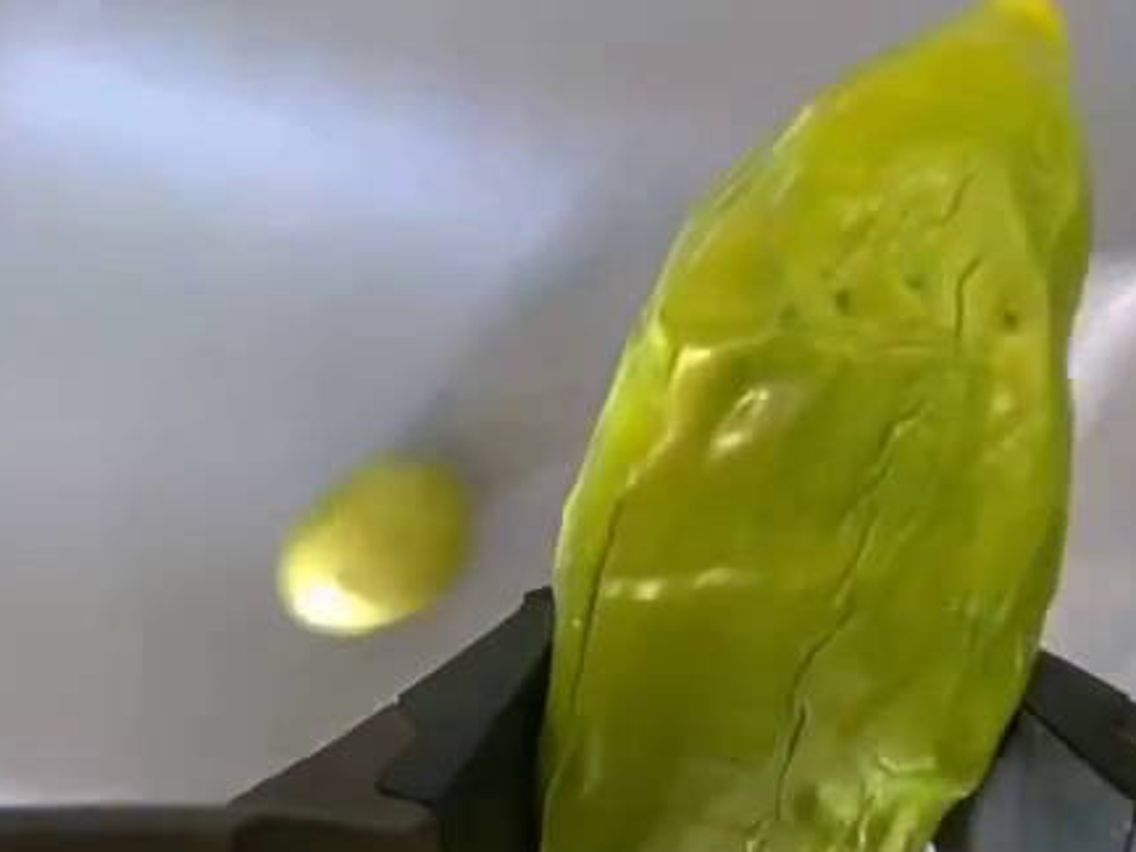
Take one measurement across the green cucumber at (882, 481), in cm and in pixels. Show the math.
Real size ~ 4.0 cm
Edge pixels: (587, 453), (1069, 499)
Size in pixels = sqrt((1069 - 587)**2 + (499 - 453)**2) = 484 px
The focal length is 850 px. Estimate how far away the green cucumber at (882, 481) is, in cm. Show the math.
Distance from the camera = focal length * real size / size in pixels = 850 * 4.0 / 484 = 7.0 cm
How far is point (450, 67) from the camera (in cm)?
24.8
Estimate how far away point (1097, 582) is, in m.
0.299
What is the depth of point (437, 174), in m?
0.254
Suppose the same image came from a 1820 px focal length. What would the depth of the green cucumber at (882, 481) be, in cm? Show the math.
Distance from the camera = focal length * real size / size in pixels = 1820 * 4.0 / 484 = 15.0 cm
